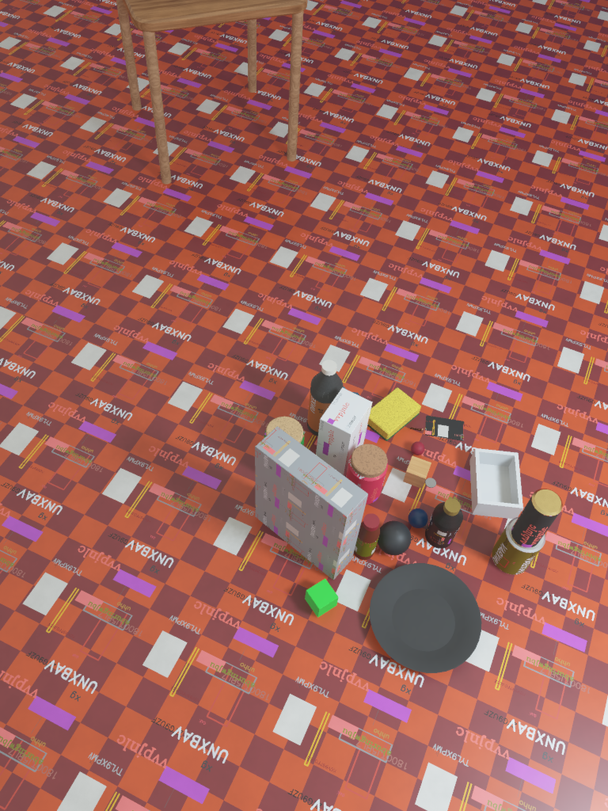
Operator: please estimate depth for the box at <343, 429>
Robot: 4.6 feet
Operator: please estimate depth for the tray at <495, 484>
Robot: 5.0 feet
Operator: please estimate depth for the spot at pixel <335, 450>
Robot: 4.8 feet
Operator: please estimate depth for the bottle at <444, 523>
Robot: 4.5 feet
Operator: please estimate depth for the cube at <416, 472>
Robot: 4.9 feet
Operator: please estimate depth for the spot at pixel <290, 469>
Robot: 4.0 feet
